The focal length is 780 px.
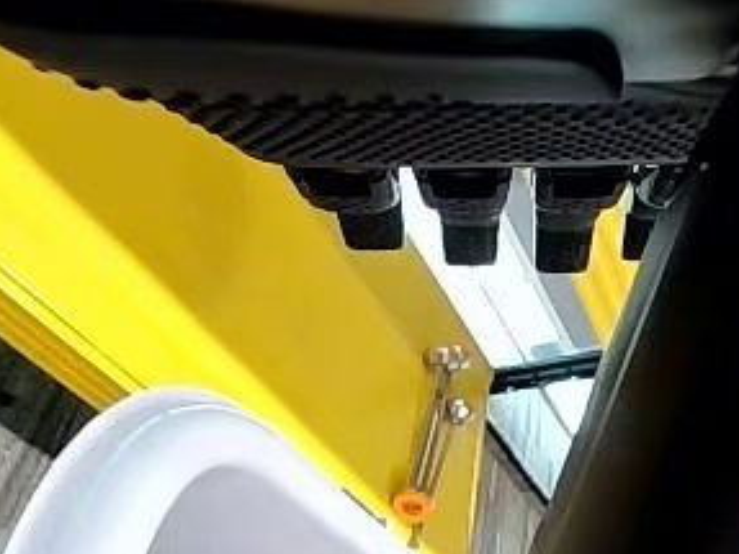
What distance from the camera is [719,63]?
0.058 m

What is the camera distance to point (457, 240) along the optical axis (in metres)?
0.178

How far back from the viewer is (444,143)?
0.289ft

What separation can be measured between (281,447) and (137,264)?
14.68 inches

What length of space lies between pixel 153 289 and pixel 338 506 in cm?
36.1

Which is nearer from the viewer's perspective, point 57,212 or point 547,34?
point 547,34

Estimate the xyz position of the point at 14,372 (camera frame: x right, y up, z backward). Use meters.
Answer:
(-0.305, -0.086, -0.763)

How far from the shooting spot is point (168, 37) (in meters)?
0.067

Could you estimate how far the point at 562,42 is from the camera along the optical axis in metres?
0.060

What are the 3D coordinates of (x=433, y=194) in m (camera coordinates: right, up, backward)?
(0.013, 0.017, -0.161)

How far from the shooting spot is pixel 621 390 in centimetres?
6.7

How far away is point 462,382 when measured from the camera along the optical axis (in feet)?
3.321

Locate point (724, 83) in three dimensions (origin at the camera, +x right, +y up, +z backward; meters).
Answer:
(0.030, 0.016, -0.062)

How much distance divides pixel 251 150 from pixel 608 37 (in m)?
0.049

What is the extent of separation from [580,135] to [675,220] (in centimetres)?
2.3

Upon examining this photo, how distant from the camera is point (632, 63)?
2.36 inches

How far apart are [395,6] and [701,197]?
0.091 ft

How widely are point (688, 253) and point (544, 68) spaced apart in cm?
1.9

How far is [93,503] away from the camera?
0.789 feet
